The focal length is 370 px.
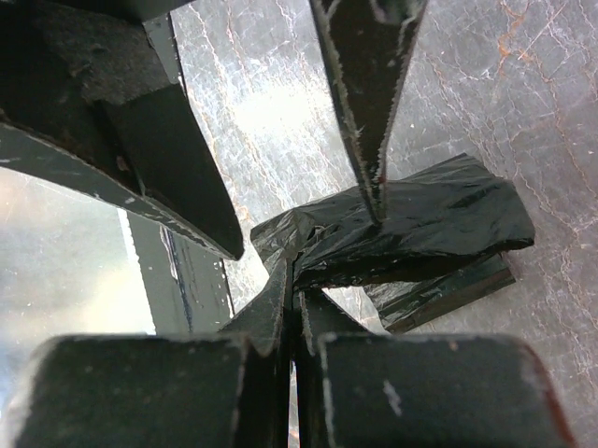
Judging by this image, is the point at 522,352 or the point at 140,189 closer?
the point at 522,352

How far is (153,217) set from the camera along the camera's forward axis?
0.10 m

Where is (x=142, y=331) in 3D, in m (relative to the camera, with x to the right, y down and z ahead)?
(-0.194, 0.133, 0.455)

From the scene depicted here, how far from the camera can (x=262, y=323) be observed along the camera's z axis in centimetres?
8.5

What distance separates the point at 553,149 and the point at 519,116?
1.48 inches

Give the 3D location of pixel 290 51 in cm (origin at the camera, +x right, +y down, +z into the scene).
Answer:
(-0.7, -16.6, 34.7)

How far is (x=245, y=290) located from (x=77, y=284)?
0.823 ft

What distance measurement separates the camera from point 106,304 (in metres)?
0.47

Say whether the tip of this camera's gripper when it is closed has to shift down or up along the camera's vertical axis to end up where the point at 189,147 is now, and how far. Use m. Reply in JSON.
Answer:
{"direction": "up", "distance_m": 0.042}

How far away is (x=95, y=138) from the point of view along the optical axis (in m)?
0.08

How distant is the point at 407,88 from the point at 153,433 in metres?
0.34

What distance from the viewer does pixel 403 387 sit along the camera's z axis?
0.03 m

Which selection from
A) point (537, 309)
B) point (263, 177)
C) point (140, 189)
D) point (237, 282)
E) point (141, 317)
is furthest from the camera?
point (141, 317)

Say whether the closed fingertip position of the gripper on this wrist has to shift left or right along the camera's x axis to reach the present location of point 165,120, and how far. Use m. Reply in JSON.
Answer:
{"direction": "left", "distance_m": 0.036}

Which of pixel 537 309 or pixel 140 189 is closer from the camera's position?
pixel 140 189

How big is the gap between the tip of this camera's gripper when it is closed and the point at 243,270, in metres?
0.26

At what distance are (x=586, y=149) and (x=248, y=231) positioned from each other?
0.30 meters

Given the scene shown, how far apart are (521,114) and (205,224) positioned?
28.7cm

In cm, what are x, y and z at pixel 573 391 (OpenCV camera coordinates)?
(23.2, 14.0, 30.6)

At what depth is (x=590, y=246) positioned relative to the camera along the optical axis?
0.944 feet

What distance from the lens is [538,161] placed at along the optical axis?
0.957 feet

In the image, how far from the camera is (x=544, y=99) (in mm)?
285

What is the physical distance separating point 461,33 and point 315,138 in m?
0.15

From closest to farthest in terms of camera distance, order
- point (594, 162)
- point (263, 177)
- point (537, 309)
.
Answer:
1. point (594, 162)
2. point (537, 309)
3. point (263, 177)

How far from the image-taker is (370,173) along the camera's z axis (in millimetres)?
94

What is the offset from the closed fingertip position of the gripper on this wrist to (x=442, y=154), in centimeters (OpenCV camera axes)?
(12.7, -7.9, 16.5)
